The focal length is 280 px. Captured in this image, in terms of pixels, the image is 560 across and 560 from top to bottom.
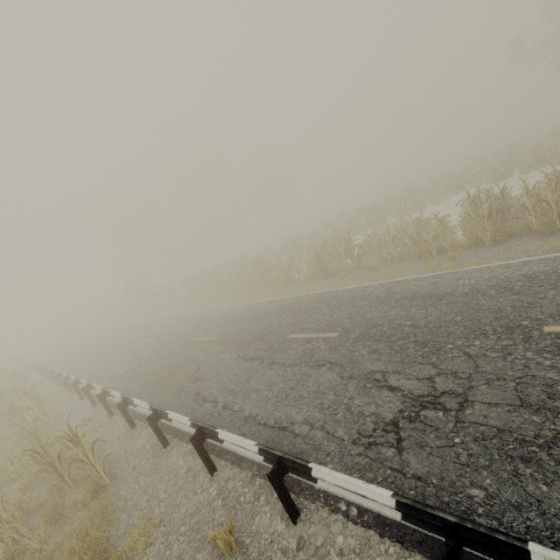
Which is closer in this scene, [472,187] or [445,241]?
[445,241]

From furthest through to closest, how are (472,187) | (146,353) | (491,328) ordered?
1. (472,187)
2. (146,353)
3. (491,328)

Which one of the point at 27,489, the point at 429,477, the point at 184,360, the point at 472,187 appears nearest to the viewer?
the point at 429,477

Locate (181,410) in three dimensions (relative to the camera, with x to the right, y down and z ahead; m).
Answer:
(-2.61, 3.47, 7.43)

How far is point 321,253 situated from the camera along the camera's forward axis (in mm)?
15398

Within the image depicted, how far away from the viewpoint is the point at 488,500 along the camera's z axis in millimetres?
3016

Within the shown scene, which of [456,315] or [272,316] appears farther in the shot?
[272,316]

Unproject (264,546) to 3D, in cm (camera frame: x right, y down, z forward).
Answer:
(-20, 351, 369)

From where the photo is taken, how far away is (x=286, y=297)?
43.4 ft

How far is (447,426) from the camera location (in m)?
3.94

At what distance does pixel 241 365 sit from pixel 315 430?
381 centimetres

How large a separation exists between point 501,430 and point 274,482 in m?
2.99

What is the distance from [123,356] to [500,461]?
16084 mm

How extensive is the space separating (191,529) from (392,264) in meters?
10.7

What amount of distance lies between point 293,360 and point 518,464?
4.74 meters

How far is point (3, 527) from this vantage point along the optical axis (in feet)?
17.9

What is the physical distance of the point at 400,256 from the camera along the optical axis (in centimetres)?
1211

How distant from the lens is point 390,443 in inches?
160

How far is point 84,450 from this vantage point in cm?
596

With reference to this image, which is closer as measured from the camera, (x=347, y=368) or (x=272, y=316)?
(x=347, y=368)

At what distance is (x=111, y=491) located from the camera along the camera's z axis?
5.74m
